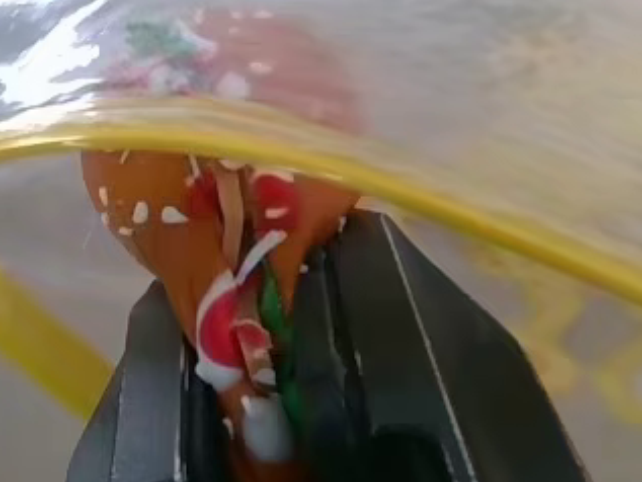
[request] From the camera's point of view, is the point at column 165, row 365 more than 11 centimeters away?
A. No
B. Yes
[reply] A. No
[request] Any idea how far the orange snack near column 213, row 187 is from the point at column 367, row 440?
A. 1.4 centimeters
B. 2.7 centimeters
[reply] B. 2.7 centimeters
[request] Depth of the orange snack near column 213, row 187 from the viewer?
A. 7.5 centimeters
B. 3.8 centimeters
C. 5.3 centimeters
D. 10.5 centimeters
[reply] A. 7.5 centimeters
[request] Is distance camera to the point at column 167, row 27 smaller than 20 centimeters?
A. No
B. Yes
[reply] B. Yes
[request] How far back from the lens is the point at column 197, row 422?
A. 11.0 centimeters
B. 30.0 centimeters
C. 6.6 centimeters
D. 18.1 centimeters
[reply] C. 6.6 centimeters
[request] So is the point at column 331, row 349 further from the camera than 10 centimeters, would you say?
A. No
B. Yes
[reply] A. No
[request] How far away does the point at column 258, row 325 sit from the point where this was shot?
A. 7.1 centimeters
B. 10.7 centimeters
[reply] A. 7.1 centimeters
